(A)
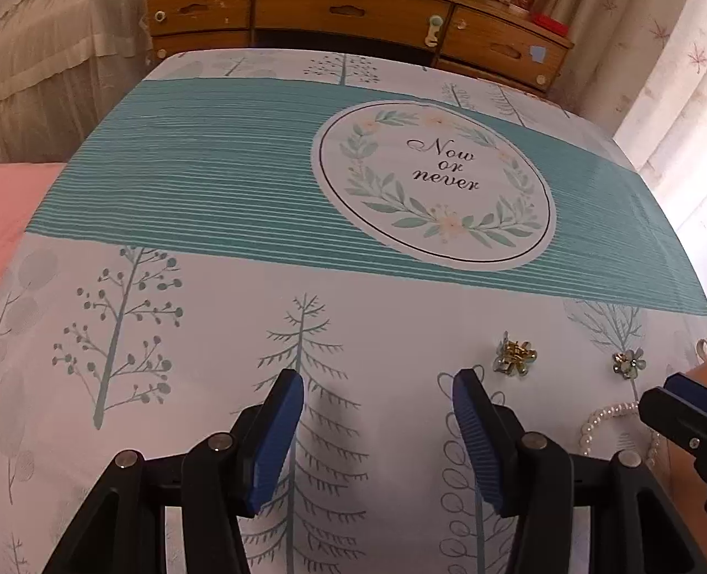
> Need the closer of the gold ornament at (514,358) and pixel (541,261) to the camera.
the gold ornament at (514,358)
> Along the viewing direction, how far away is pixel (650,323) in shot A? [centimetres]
19.6 centimetres
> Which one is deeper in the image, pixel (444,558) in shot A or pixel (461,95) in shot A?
pixel (461,95) in shot A
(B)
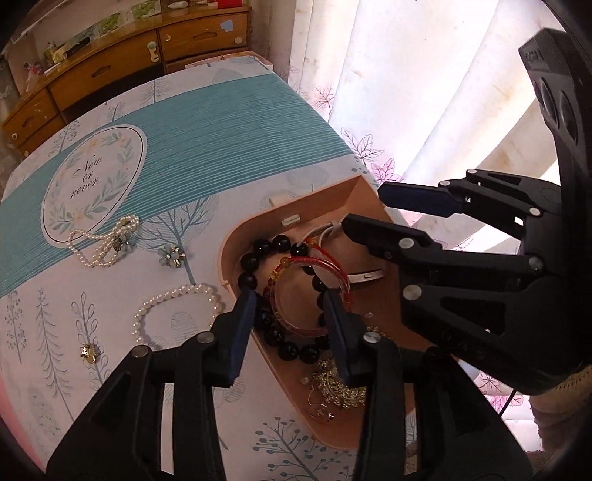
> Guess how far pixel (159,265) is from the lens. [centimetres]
17.7 centimetres
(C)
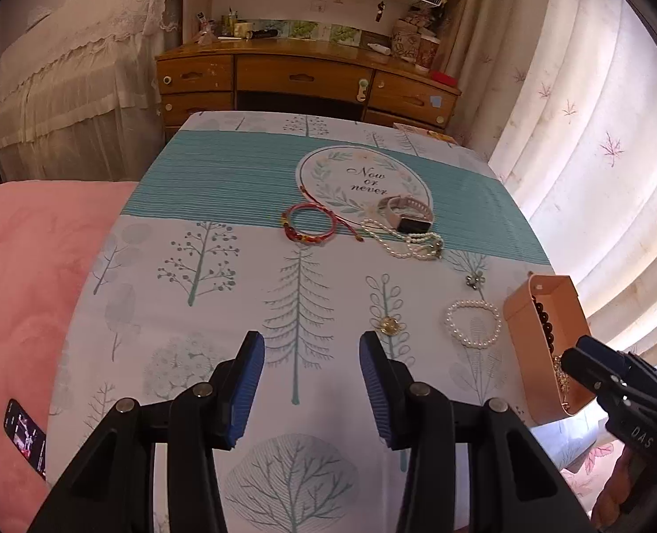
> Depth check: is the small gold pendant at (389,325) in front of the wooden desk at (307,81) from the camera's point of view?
yes
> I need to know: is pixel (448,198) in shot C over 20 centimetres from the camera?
yes
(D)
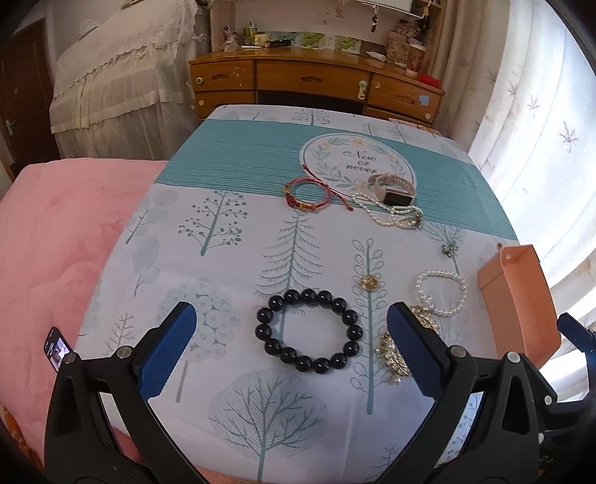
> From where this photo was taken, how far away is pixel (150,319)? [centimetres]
19.2 centimetres
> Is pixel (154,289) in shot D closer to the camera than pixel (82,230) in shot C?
yes
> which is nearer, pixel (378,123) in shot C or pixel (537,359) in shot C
pixel (537,359) in shot C
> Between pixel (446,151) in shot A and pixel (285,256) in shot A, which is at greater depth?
pixel (446,151) in shot A
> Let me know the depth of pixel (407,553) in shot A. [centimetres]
11.2 centimetres
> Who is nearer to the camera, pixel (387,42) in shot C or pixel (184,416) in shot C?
pixel (184,416) in shot C
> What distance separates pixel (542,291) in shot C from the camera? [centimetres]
29.8 centimetres
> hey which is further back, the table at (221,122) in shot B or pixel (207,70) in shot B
pixel (207,70) in shot B
